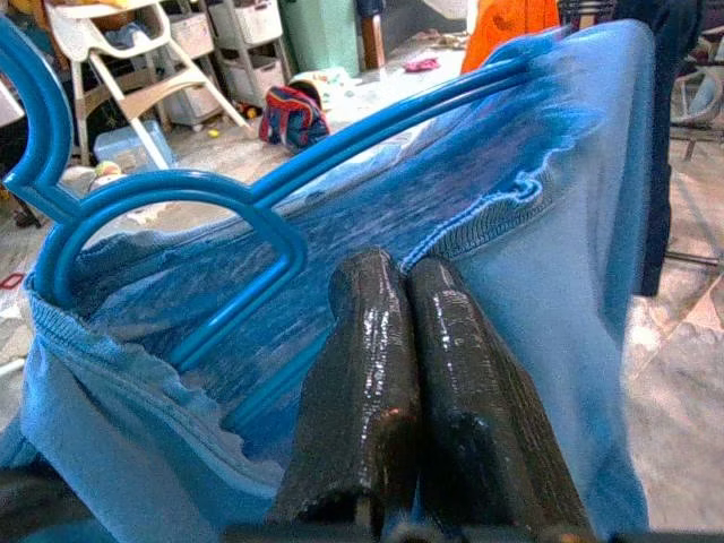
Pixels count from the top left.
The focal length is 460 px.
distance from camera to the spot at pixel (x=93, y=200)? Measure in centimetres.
12.3
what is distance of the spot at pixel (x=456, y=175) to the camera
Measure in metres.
0.161
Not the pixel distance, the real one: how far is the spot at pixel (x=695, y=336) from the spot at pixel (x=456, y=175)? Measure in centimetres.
104.1
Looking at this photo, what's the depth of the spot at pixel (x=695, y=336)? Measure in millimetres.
947
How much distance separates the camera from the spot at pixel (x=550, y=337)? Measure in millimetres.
119
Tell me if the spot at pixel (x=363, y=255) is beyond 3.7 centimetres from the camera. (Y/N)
Y
